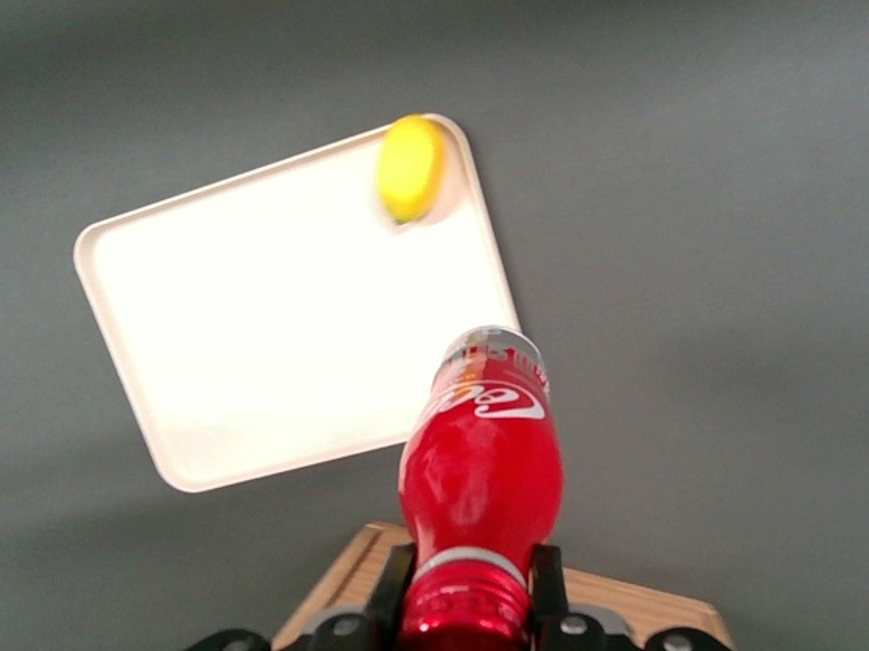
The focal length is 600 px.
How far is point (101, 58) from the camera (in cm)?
50.8
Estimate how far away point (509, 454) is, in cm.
17.1
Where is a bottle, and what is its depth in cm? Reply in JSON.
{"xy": [478, 466], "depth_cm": 16.5}
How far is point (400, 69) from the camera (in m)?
0.49
